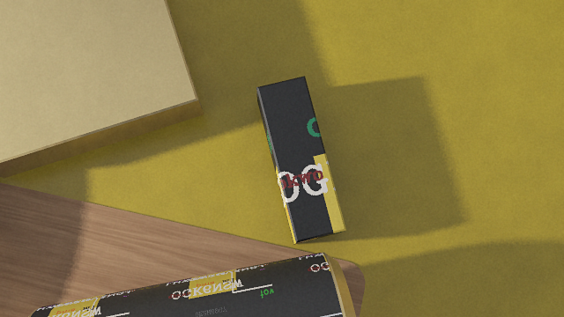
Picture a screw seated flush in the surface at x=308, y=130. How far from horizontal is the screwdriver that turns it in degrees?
90 deg

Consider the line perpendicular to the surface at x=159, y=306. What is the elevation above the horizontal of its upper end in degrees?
40 deg

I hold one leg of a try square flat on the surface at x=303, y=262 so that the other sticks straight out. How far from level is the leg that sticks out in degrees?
20 deg

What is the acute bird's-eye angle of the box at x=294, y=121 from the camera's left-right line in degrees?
76 deg

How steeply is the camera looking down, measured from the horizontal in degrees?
80 deg

